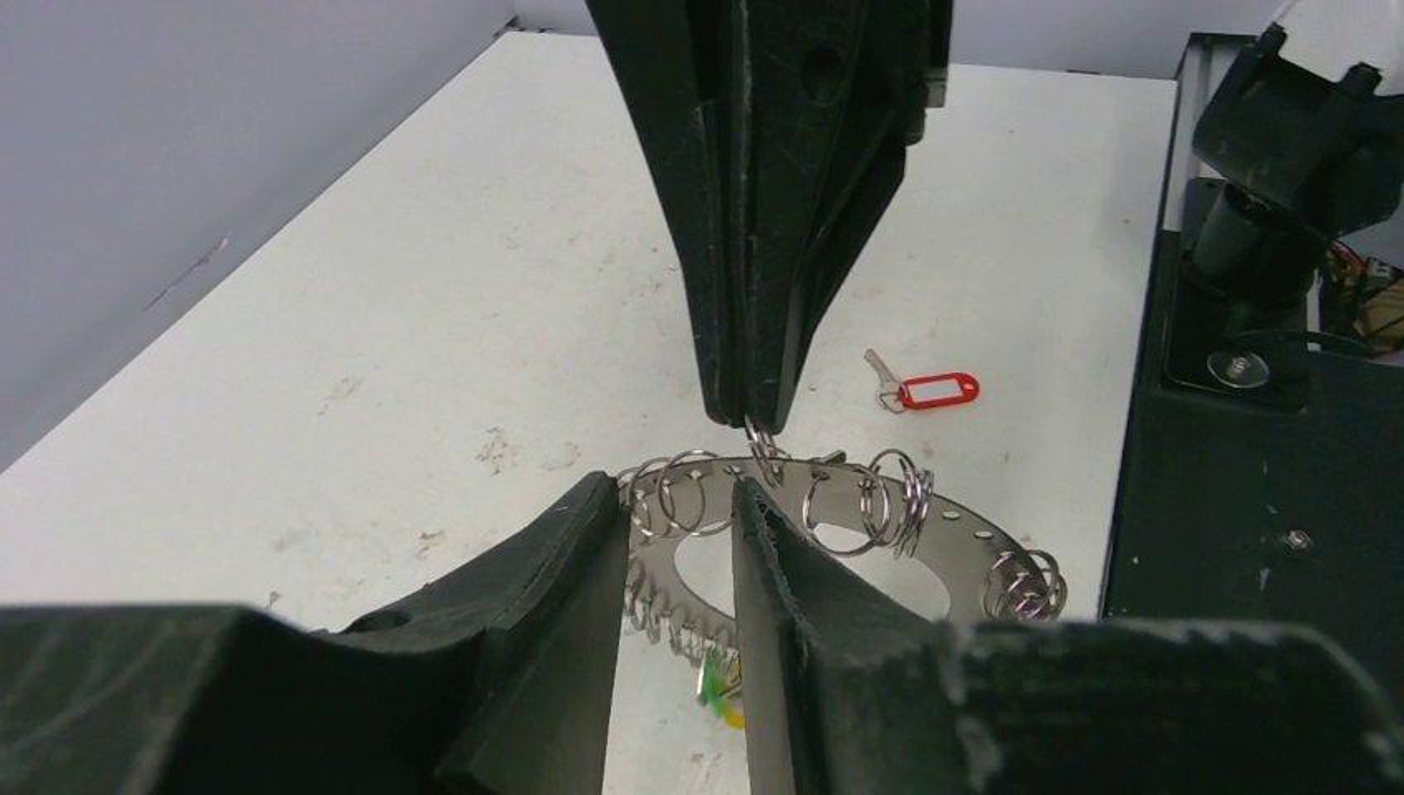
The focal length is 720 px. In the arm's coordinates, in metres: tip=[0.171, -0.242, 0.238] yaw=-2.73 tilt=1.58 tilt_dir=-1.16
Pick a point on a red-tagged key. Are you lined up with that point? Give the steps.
Red-tagged key: at (924, 391)
Going straight down, the gripper lands at: (756, 764)
Error right in the picture ≈ 0.112 m
Error up in the picture ≈ 0.203 m
Picture right, in the arm's axes = (cos(yaw), sin(yaw)) = (cos(-2.73), sin(-2.73)) = (-0.916, -0.400)
Picture up, in the arm's axes = (-sin(yaw), cos(yaw)) = (0.400, -0.916)
Move = error right * picture right + error up * picture up = 0.112 * (-0.916, -0.400) + 0.203 * (0.400, -0.916) = (-0.021, -0.231) m
Target = tip + move = (0.171, -0.242) + (-0.021, -0.231) = (0.150, -0.473) m
Distance to move = sqrt((-0.021)^2 + (-0.231)^2) = 0.232 m
Lined up (within 0.02 m)? 0.232 >= 0.02, so no
